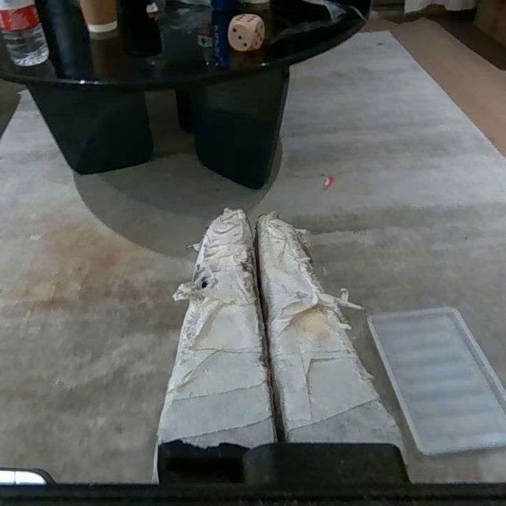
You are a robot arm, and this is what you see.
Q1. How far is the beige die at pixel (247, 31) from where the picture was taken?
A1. 76.6 cm, roughly.

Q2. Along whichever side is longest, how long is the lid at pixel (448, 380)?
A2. 27.1 cm end to end.

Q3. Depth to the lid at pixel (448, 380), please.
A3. Roughly 79.9 cm from the viewpoint.

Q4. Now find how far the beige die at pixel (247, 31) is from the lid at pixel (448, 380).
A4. Around 70.5 cm, point to point.

